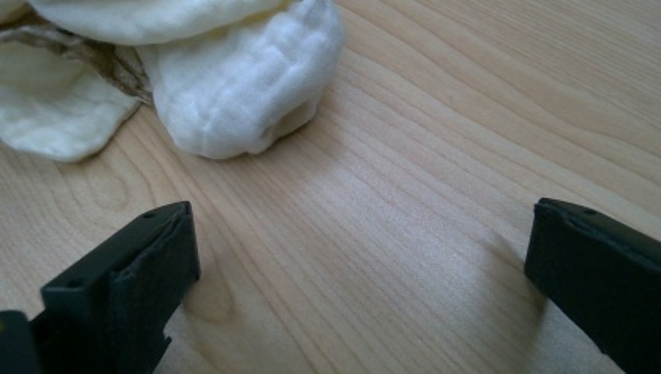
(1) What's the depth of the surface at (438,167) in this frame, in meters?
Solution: 0.111
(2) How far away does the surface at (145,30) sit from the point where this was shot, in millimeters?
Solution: 92
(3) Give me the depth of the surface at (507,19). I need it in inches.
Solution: 5.7
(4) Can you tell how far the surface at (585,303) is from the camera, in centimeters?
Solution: 6.7
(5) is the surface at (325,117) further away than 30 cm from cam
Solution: No.
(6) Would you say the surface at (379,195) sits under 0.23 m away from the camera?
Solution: Yes.
